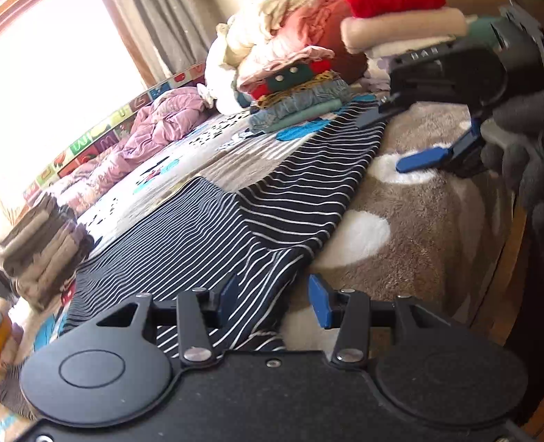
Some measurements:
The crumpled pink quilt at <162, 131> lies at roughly 1393 mm from the camera.
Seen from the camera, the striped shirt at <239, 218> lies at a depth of 267 mm.
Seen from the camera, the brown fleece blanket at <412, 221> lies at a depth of 184 mm.
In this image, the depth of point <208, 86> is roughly 1315 mm.
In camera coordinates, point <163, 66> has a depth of 1543 mm.
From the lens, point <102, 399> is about 38 mm away.
